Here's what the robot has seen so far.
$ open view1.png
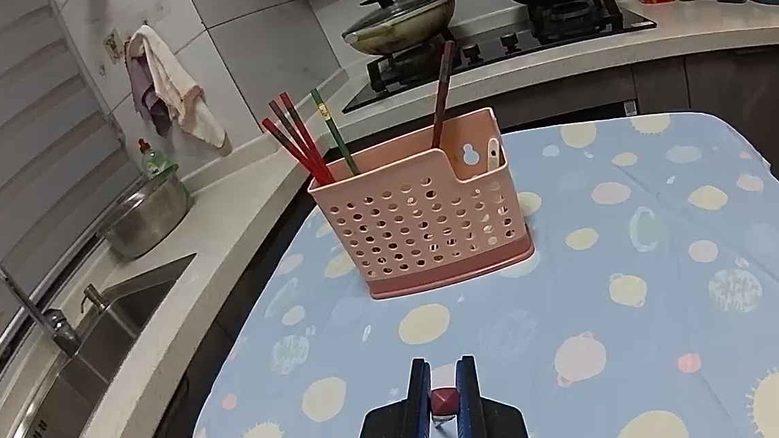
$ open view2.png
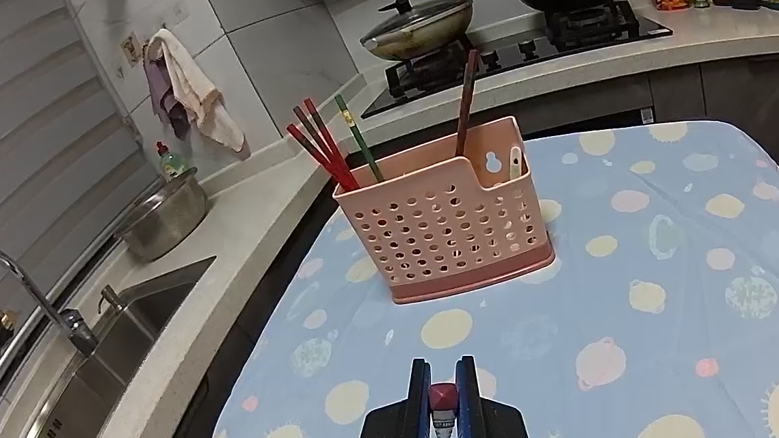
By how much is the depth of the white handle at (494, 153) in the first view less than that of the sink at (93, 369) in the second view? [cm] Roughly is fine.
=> 24
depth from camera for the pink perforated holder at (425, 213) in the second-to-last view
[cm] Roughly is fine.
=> 39
